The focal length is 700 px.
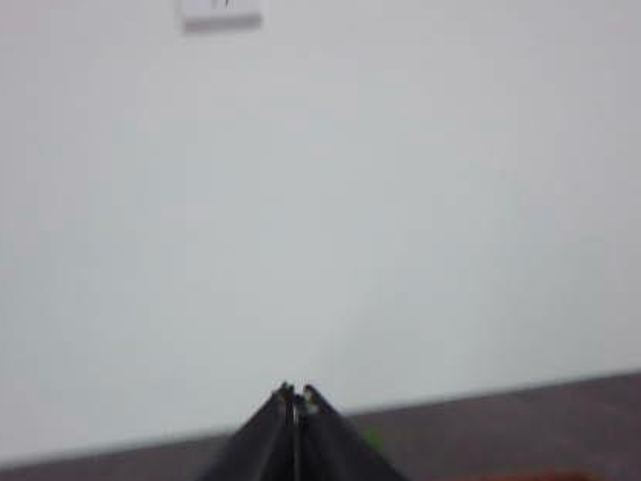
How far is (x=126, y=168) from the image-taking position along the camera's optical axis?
753mm

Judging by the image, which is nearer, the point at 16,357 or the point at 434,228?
the point at 16,357

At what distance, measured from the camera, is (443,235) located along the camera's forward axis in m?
0.833

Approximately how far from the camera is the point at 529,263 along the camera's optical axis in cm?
86.0

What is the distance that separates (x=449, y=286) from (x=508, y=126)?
19.9 centimetres

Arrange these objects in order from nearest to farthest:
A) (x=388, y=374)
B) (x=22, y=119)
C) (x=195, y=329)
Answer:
(x=22, y=119)
(x=195, y=329)
(x=388, y=374)

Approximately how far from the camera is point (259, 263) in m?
0.793

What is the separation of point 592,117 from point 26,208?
2.147ft

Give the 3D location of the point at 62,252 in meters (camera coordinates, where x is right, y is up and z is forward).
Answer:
(-0.280, -0.013, 0.748)

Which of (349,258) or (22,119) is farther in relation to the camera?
(349,258)

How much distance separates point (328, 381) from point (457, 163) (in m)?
0.299

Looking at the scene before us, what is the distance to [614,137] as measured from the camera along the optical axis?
2.820 feet

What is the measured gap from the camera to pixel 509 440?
73.2cm

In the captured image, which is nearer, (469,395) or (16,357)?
(16,357)

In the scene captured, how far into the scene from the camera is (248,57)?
76.6 cm

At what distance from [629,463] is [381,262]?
32.7 centimetres

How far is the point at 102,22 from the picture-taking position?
0.733 meters

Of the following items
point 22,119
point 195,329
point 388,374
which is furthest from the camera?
point 388,374

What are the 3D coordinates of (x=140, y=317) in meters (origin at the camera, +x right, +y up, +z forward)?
(-0.201, -0.086, 0.771)

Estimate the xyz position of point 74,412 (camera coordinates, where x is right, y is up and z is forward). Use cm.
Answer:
(-27.5, -19.3, 76.6)

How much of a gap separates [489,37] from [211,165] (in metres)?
0.349

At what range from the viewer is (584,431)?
740 millimetres

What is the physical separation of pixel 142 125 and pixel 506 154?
420mm
